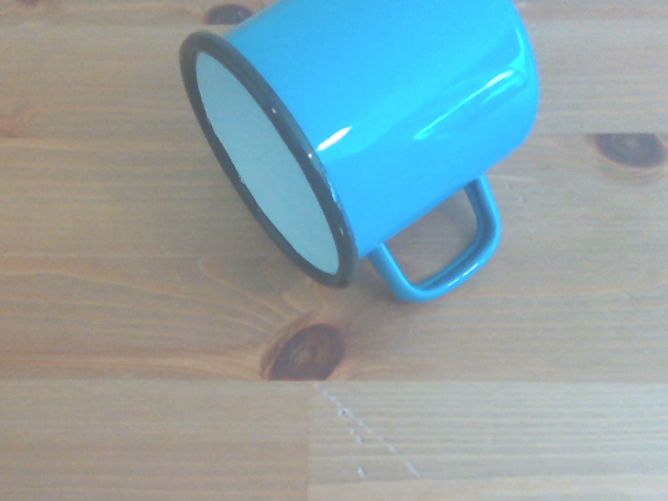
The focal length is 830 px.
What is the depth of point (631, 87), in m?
0.311
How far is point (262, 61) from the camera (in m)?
0.224
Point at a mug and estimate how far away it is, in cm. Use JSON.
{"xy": [367, 99], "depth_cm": 22.6}
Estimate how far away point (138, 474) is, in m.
0.289
